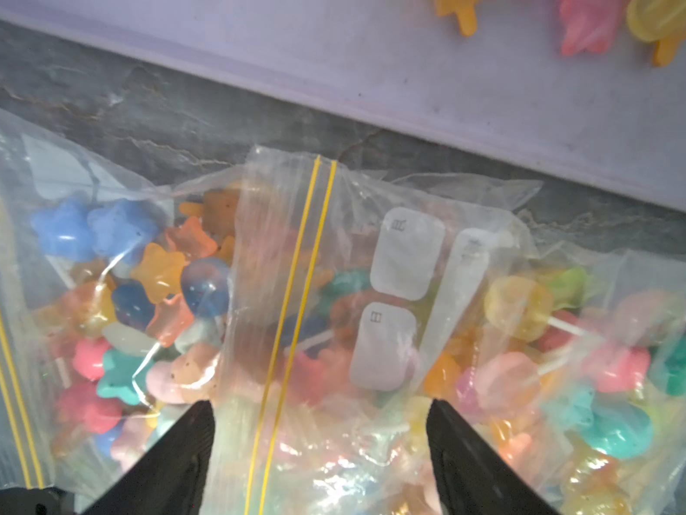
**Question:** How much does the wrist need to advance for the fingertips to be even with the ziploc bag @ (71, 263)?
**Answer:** About 3.7 cm, forward only.

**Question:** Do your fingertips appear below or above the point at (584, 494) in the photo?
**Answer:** In the photo, the fingertips are above the point at (584, 494).

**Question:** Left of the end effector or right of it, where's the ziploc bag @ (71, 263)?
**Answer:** Going by the photo, left.

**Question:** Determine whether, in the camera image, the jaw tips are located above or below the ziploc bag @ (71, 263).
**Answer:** The jaw tips appear below the ziploc bag @ (71, 263) in the camera image.

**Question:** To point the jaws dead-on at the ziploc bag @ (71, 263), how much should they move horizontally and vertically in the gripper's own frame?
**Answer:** Go 9.7 cm left and 3.4 cm up.

